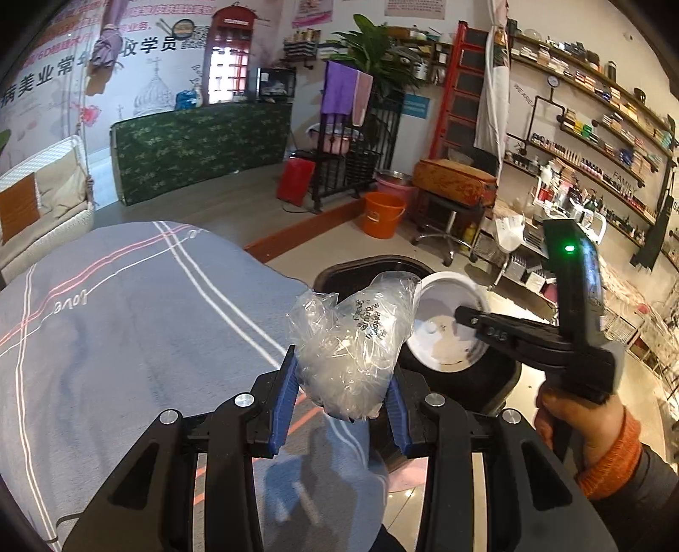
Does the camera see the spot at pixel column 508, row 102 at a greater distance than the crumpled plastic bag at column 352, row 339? Yes.
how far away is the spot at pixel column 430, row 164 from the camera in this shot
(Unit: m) 1.41 meters.
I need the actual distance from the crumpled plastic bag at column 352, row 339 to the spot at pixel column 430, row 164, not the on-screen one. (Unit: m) 1.61 meters.
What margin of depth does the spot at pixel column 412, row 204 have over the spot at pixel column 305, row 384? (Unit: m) 1.87 meters.
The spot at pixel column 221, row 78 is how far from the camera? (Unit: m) 1.84 meters.
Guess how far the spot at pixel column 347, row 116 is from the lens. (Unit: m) 1.37 meters.
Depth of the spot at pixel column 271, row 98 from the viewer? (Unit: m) 2.21 meters.
